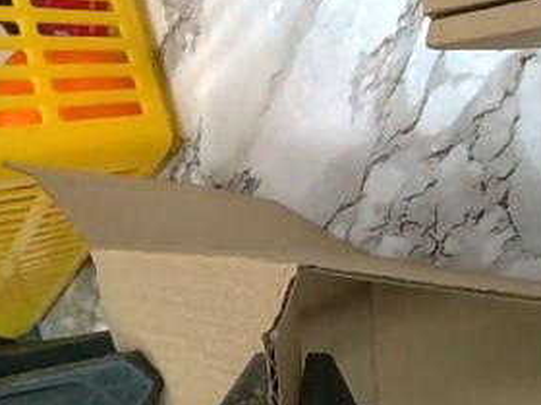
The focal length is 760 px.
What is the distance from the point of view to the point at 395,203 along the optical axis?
25.5 cm

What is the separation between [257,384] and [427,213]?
13.1 cm

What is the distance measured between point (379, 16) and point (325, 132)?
50mm

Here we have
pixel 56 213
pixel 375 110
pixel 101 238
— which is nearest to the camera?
pixel 101 238

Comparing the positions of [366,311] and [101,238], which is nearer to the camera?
[101,238]

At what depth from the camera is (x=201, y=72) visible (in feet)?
1.19

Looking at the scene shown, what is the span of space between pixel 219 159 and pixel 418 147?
136 mm

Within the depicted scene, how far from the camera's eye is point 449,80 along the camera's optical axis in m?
0.23

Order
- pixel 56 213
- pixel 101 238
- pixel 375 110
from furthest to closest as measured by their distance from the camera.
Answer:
pixel 56 213 → pixel 375 110 → pixel 101 238

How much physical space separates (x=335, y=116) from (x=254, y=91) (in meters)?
0.06

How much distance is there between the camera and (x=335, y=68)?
0.28 metres

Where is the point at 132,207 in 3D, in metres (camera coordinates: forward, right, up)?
(0.249, -0.044, -0.002)

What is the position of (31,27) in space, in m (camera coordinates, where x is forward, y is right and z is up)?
(0.358, -0.107, 0.078)

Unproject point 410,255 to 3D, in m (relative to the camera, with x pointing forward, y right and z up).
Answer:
(0.251, 0.047, -0.018)

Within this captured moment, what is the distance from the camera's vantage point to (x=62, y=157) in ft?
1.14

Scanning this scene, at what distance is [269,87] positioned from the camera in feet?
1.03

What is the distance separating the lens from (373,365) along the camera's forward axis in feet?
0.92

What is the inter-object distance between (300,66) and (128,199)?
0.281 feet

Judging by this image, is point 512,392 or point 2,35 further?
point 2,35

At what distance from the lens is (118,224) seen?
233mm

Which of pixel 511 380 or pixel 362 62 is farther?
pixel 362 62

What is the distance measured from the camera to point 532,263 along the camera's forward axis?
0.21 metres

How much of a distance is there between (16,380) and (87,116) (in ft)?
0.60
